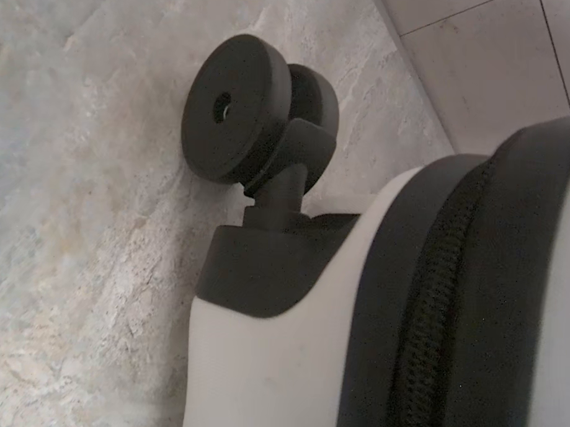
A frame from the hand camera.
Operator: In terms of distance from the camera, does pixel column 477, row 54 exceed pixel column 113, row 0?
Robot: Yes
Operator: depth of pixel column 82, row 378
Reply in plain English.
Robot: Roughly 15.7 cm from the viewpoint.
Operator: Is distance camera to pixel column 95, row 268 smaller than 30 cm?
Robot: Yes
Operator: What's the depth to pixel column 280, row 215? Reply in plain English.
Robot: It's 16.6 cm away.
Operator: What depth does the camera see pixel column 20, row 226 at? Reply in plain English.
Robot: Maybe 13.9 cm.
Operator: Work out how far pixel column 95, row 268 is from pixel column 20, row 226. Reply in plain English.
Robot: Just about 3.5 cm.
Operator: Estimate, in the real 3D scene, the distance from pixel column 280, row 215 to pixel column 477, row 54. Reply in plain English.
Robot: It's about 28.9 cm.
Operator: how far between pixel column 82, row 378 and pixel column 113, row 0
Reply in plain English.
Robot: Somewhere around 15.0 cm.
